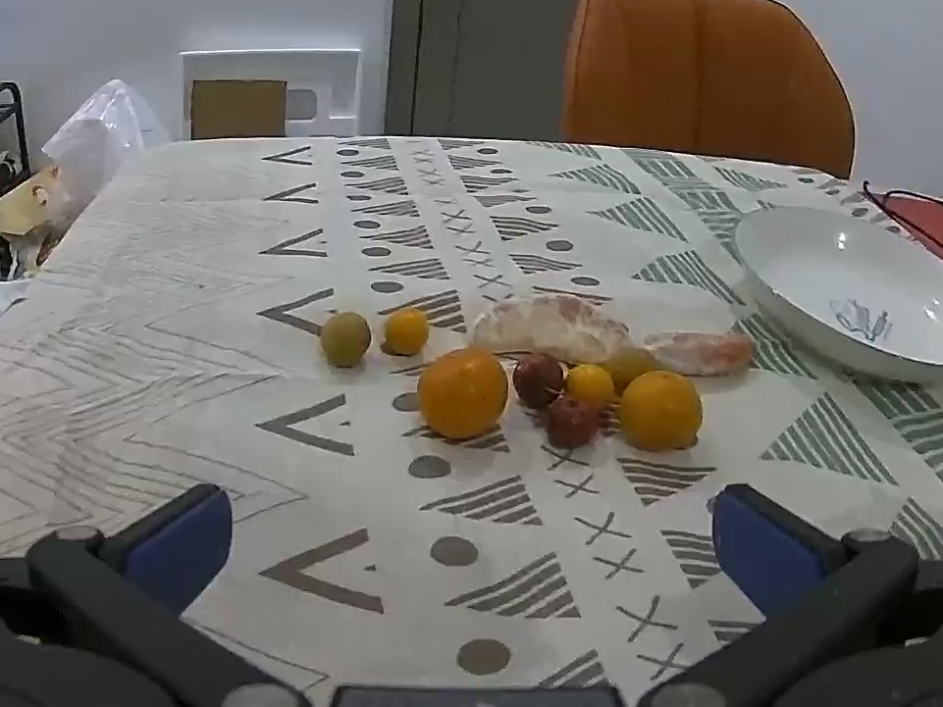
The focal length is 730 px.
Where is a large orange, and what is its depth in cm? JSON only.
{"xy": [464, 381], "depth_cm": 31.8}
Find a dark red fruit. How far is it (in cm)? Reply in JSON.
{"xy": [541, 377], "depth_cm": 34.4}
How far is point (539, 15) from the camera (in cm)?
174.3
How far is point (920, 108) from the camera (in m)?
1.126
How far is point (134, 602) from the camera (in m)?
0.073
